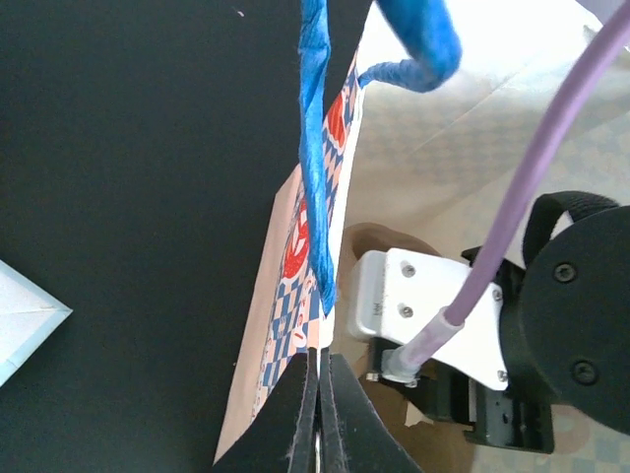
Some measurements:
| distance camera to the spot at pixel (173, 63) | 39.8 centimetres |
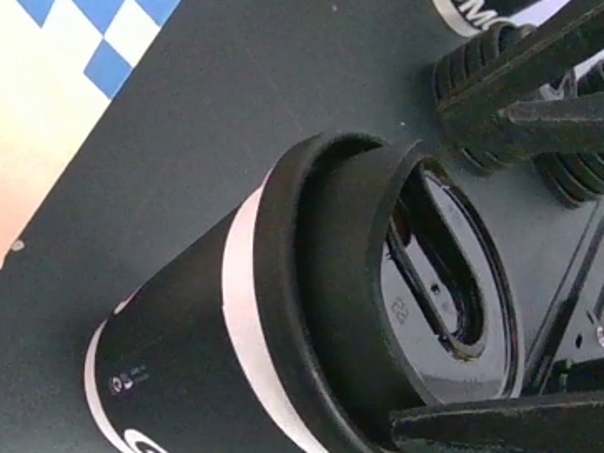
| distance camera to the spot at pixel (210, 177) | 29.2 centimetres |
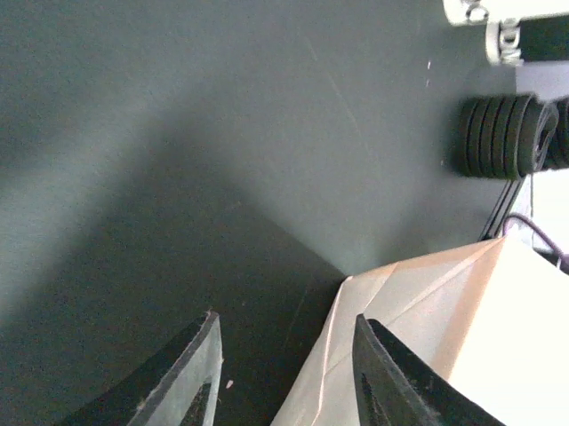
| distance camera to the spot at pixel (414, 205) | 31.5 centimetres |
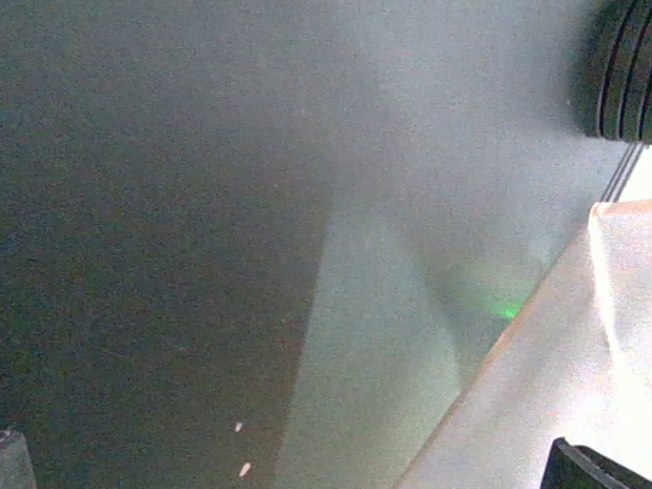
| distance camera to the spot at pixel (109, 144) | 10.0 centimetres |
